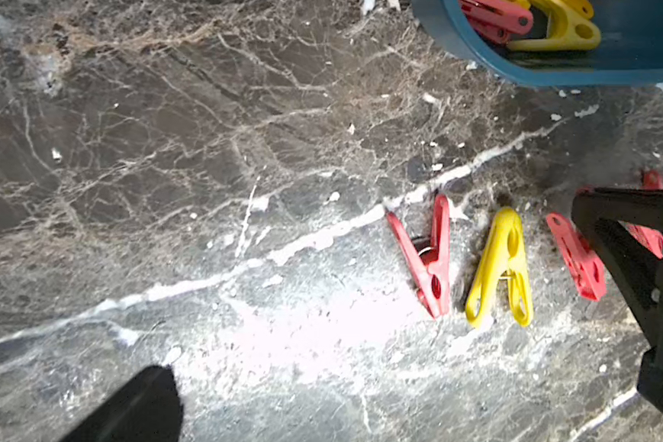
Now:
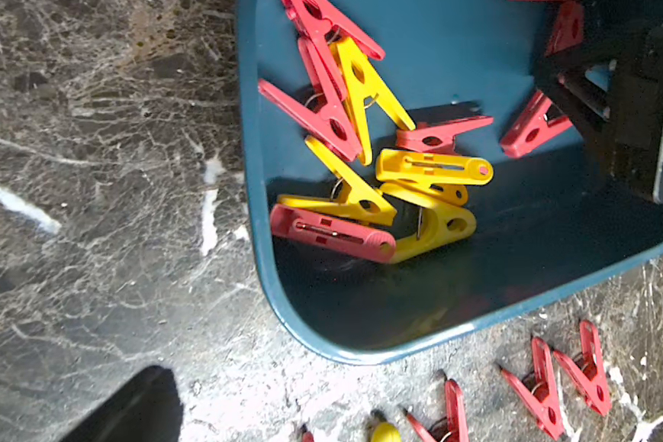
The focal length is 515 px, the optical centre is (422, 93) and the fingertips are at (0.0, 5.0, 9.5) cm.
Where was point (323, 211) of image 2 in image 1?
out of view
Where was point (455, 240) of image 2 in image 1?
[581, 47]
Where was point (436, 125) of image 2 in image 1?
out of view
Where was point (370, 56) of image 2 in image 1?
out of view
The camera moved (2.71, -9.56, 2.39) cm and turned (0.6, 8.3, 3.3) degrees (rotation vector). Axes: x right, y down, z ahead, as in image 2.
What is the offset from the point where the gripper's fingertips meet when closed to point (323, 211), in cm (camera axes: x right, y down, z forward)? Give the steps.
Match in image 1: out of view, so can't triangulate
Depth by eye ≈ 23.1 cm
Right of the camera ≈ -4.5 cm
Down from the camera ≈ 5.0 cm
From the fingertips = (right, down, depth) - fingertips = (-4.5, 5.0, 23.1) - (0.0, 5.0, 9.5) = (-4.5, 0.0, 13.6) cm
Would closing now pinch that exact spot? no
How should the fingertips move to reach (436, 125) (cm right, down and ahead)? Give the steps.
Match in image 1: out of view, so can't triangulate
Depth by eye ≈ 26.4 cm
Right of the camera = (x - centre x) * depth / focal length = (436 - 422) * 26.4 / 515 = 0.7 cm
Down from the camera = (y - centre y) * depth / focal length = (125 - 93) * 26.4 / 515 = 1.6 cm
From the fingertips = (right, down, depth) - fingertips = (0.7, 1.6, 26.4) - (0.0, 5.0, 9.5) = (0.7, -3.4, 16.9) cm
Would closing now pinch that exact spot? no
